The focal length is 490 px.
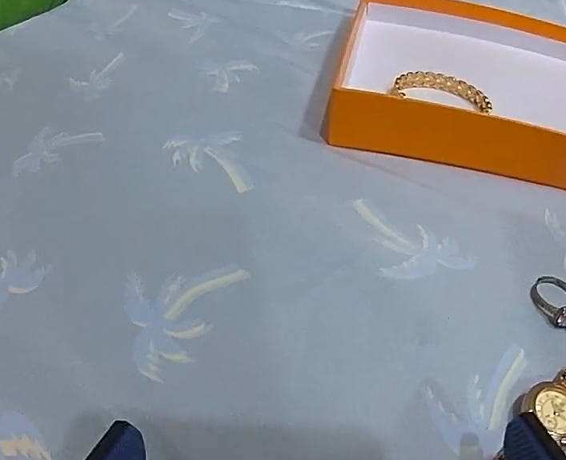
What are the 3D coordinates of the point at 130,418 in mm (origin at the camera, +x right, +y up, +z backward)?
(-45, -53, -130)

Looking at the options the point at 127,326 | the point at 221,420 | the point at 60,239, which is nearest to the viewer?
the point at 221,420

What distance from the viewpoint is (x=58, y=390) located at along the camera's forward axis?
0.443 feet

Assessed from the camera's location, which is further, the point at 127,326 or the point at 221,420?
the point at 127,326

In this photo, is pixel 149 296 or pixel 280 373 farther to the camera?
pixel 149 296

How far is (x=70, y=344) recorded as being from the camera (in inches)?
5.83

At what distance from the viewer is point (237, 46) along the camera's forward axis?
1.066 feet

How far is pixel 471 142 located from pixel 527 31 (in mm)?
214

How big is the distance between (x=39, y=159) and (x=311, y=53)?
189 millimetres

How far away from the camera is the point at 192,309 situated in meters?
0.161

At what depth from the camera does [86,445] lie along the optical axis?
0.123 m

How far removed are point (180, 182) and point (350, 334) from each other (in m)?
0.104

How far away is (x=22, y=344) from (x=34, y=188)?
0.090m

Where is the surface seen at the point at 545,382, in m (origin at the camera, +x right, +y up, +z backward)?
(0.082, -0.047, -0.134)

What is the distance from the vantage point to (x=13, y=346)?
0.480ft

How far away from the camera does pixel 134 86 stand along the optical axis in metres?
0.285

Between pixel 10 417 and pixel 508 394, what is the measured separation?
0.156 m

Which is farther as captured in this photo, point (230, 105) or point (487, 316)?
point (230, 105)

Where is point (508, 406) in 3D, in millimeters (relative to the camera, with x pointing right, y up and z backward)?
(69, -53, -133)

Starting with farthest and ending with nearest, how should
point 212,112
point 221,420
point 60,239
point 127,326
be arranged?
point 212,112 → point 60,239 → point 127,326 → point 221,420

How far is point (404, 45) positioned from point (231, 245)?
23.9 cm

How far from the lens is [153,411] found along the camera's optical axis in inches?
5.20

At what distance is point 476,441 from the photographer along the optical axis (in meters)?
0.125
